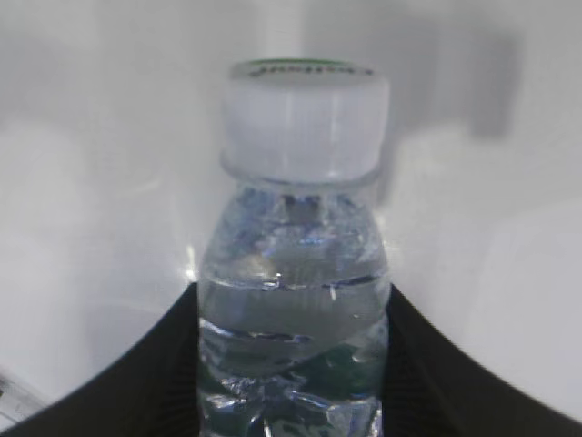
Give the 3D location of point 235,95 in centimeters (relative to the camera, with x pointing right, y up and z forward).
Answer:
(-1.5, 2.8, 11.7)

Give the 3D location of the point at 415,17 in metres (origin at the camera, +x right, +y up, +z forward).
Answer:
(0.031, 0.046, 0.113)

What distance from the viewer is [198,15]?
0.115 metres

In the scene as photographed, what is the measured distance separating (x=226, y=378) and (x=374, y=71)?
0.084 meters

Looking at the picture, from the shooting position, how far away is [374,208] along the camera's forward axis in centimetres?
13.5

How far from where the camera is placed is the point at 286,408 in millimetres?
86

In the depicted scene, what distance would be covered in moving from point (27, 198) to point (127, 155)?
0.037 m

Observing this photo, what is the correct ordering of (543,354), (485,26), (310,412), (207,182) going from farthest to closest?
(543,354), (207,182), (485,26), (310,412)

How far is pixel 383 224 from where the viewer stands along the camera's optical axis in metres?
0.140

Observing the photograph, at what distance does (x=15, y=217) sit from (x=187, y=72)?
76 millimetres

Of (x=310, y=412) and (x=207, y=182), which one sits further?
(x=207, y=182)

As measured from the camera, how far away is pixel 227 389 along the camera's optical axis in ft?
0.295

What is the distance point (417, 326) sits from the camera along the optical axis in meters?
0.092

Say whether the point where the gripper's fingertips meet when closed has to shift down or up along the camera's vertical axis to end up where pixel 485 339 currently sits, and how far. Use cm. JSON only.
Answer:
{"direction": "down", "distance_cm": 2.3}

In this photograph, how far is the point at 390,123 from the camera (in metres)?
0.126

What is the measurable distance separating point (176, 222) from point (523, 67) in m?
0.109

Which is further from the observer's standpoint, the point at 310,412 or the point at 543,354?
the point at 543,354

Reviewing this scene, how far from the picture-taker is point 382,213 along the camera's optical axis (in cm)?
13.8

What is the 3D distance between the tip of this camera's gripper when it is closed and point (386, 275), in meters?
0.041

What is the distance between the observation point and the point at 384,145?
0.128 m

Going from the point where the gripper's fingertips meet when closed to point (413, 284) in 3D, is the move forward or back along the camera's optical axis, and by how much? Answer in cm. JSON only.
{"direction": "forward", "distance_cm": 2.9}

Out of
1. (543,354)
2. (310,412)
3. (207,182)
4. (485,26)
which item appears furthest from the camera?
(543,354)

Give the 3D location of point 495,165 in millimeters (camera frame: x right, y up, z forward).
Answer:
(59, 10, 130)

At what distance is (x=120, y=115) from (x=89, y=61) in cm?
1.6

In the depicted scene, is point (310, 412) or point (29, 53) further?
point (29, 53)

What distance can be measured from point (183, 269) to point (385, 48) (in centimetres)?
9.4

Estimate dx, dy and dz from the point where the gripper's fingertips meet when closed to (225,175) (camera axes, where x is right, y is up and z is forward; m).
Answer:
(-0.019, 0.033, 0.009)
